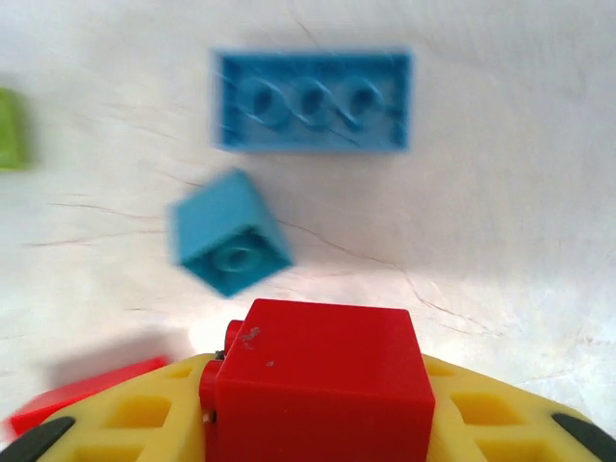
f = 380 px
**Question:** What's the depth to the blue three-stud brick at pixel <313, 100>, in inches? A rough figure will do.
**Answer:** About 5 inches from the camera.

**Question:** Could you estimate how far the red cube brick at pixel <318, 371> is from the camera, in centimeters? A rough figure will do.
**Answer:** It's roughly 7 centimeters from the lens.

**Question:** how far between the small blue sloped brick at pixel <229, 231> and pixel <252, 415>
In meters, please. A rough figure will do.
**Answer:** About 0.07 meters.

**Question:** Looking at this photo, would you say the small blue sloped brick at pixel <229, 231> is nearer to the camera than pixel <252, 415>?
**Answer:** No

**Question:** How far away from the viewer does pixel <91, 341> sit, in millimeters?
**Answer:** Pixel <91, 341> sits about 167 millimeters away.

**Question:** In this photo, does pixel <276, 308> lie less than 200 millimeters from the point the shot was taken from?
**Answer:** Yes

